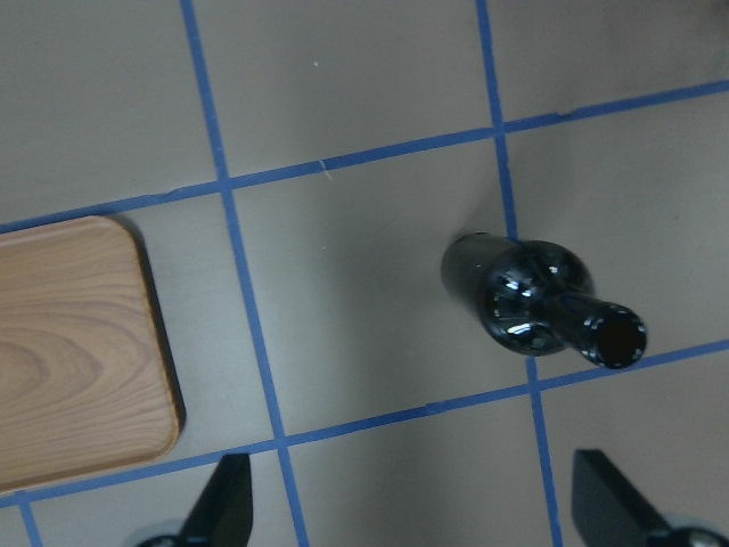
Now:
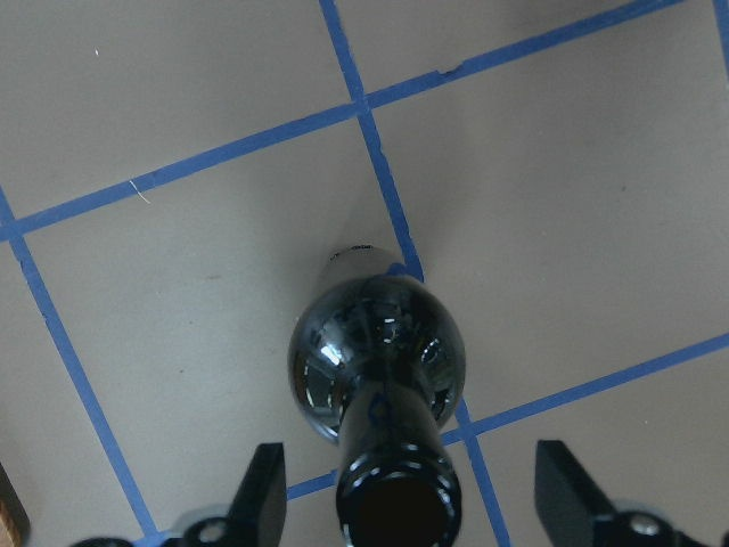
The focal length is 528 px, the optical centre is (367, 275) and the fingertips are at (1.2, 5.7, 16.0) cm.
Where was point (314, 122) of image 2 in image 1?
[462, 137]
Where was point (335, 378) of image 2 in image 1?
[521, 299]
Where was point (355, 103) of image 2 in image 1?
[495, 127]
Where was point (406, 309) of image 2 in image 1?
[562, 260]
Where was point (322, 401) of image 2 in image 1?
[503, 314]
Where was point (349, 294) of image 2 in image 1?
[519, 252]
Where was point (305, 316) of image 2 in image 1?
[488, 268]
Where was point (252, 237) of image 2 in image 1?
[402, 215]
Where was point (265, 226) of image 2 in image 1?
[414, 208]
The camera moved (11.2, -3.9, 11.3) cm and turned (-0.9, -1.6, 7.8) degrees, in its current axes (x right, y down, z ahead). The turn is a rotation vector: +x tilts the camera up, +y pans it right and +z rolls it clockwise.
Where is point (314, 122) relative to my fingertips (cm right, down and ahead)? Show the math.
In image 1: (462, 137)
Lens distortion: small
With the camera's turn undone = (462, 137) rotated by (0.9, 1.6, -7.8) degrees = (457, 115)
Shift in x = 457 - 314 = 143 px
Pixels from centre = 457 - 367 = 90 px
Depth = (focal length * move right - pixels from centre * move ahead) / shift = (528 * 11.2 - 90 * 11.3) / 143 = (5913.6 - 1017) / 143 = 4896.6 / 143 = 34.2 cm
Right of the camera = (x - centre x) * depth / focal length = (314 - 367) * 34.2 / 528 = -3.4 cm
Down from the camera = (y - centre y) * depth / focal length = (122 - 275) * 34.2 / 528 = -9.9 cm
Offset = (right, down, depth) - fingertips = (-3.4, -9.9, 34.2) - (1.2, 5.7, 16.0) = (-4.6, -15.6, 18.2) cm
Between the fingers? no
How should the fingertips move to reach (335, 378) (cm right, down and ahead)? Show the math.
In image 1: (521, 299)
Lens distortion: small
With the camera's turn undone = (521, 299) rotated by (0.9, 1.6, -7.8) degrees = (538, 269)
Shift in x = 538 - 335 = 203 px
Pixels from centre = 538 - 367 = 171 px
Depth = (focal length * move right - pixels from centre * move ahead) / shift = (528 * 11.2 - 171 * 11.3) / 203 = (5913.6 - 1932.3) / 203 = 3981.3 / 203 = 19.6 cm
Right of the camera = (x - centre x) * depth / focal length = (335 - 367) * 19.6 / 528 = -1.2 cm
Down from the camera = (y - centre y) * depth / focal length = (378 - 275) * 19.6 / 528 = 3.8 cm
Offset = (right, down, depth) - fingertips = (-1.2, 3.8, 19.6) - (1.2, 5.7, 16.0) = (-2.4, -1.9, 3.6) cm
Between the fingers? no
